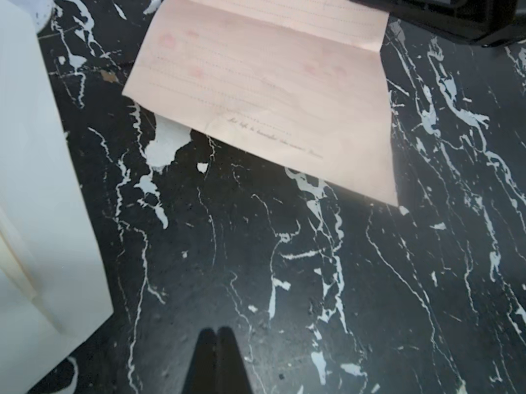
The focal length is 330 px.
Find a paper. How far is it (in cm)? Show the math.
Location: (259, 64)
Opposite edges: (157, 12), (383, 35)
Size in the image = sqrt((383 - 157)^2 + (35 - 12)^2) = 227 px
Physical size: about 13.6 cm
Distance = focal length * physical size / size in the image = 330 * 13.6 / 227 = 19.8 cm
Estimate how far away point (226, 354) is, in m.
0.081
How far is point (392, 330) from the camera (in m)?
0.187
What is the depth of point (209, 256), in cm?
16.4
